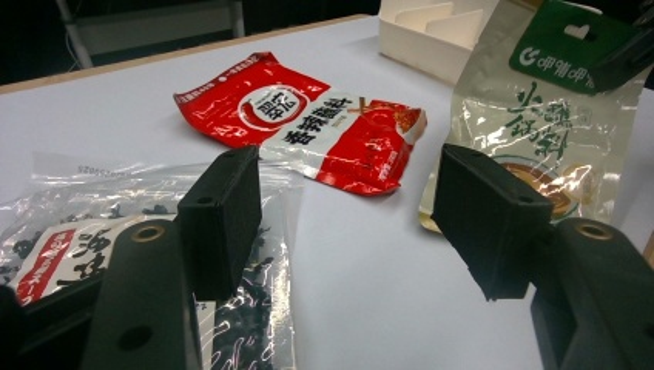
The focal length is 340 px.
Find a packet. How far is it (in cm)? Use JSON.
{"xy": [551, 130], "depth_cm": 24.3}
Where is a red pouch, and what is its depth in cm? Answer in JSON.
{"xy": [344, 136], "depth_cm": 29.5}
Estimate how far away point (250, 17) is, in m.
2.355
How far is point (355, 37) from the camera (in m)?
0.550
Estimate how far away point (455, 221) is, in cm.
10.0
